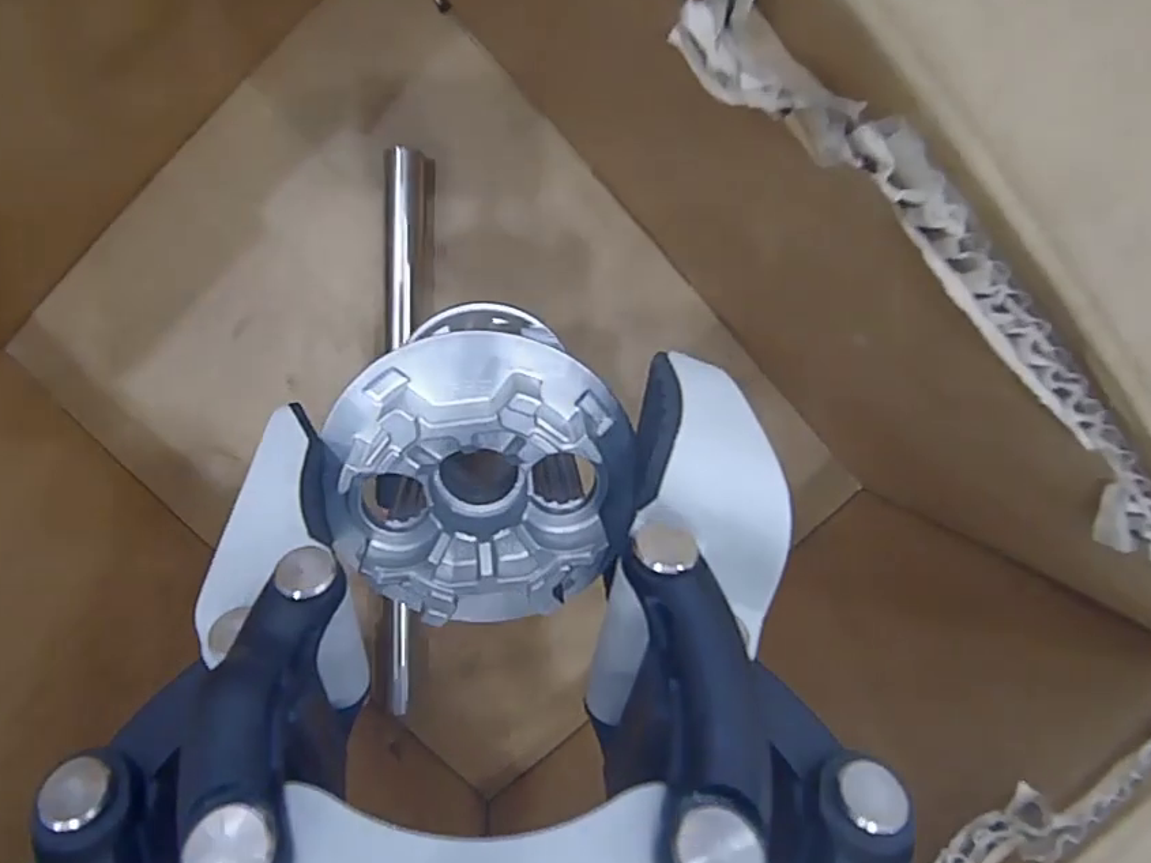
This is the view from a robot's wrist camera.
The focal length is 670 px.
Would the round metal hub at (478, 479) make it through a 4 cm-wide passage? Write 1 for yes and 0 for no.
0
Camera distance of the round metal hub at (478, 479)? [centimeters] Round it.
Around 13 cm.
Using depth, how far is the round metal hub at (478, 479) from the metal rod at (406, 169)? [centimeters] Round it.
About 15 cm apart.
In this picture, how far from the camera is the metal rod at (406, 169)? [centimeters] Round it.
Approximately 25 cm.
